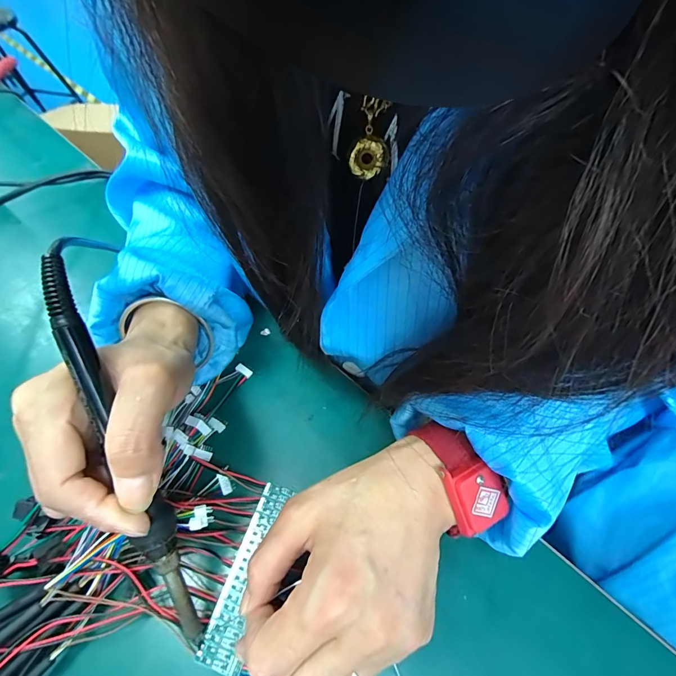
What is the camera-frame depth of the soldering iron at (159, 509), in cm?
18.6
